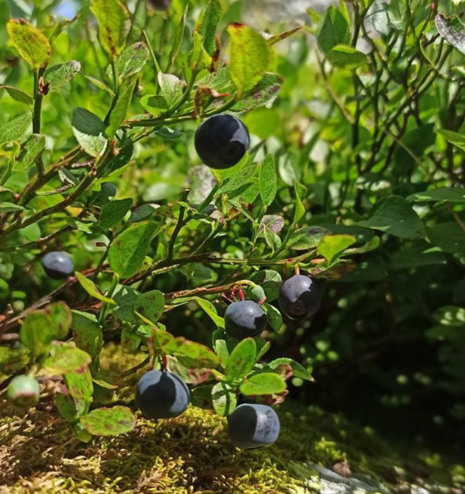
> Please report the distance between the lens and the blueberry at x=221, y=141.
(A) 1.7 centimetres
(B) 7.7 centimetres
(C) 16.5 centimetres
(D) 3.6 centimetres
C
> Checking: how far is the green leaf at x=246, y=57 from the point at x=38, y=41?
(A) 7.2 centimetres
(B) 3.7 centimetres
B
> Distance of the green leaf at x=246, y=57 from the lens?
(A) 61.1 centimetres
(B) 15.2 centimetres
(C) 30.5 centimetres
(D) 7.6 centimetres
B
> the camera and the point at x=126, y=329 less than 10 centimetres apart?
(A) Yes
(B) No
B
